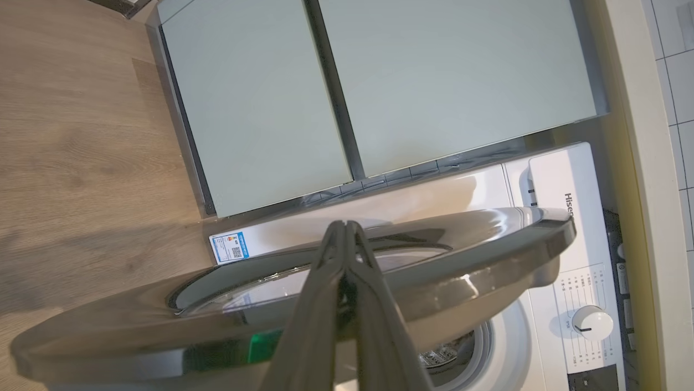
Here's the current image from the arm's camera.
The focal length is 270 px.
measured depth of the pale green cabinet doors near (435, 81) (centimeters): 43.2
the spot at pixel (621, 96) distance from viewpoint (centimeters): 35.1
the spot at pixel (605, 380) depth (from camera) (centimeters): 42.4
range to the spot at pixel (198, 125) (centimeters): 62.3
